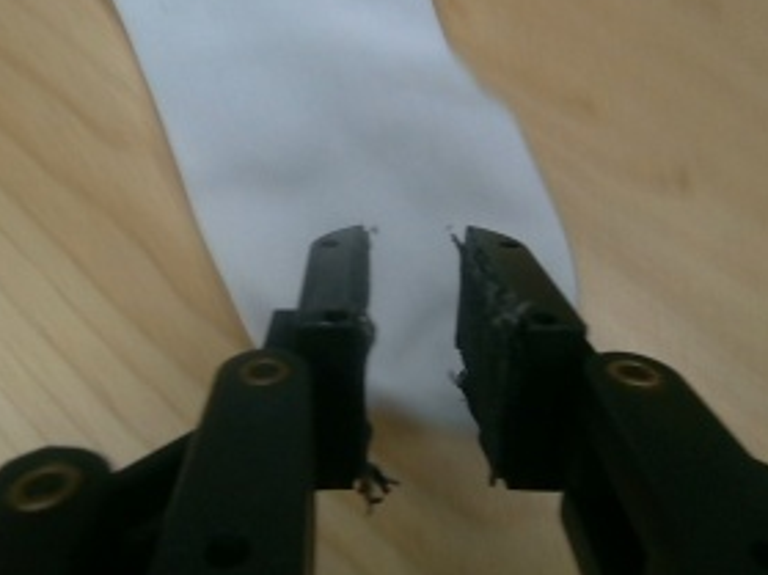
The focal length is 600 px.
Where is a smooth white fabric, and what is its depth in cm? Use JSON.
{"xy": [337, 127], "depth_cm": 15.8}
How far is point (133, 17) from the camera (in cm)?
16.1
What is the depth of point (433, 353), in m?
0.133
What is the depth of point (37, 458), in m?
0.061
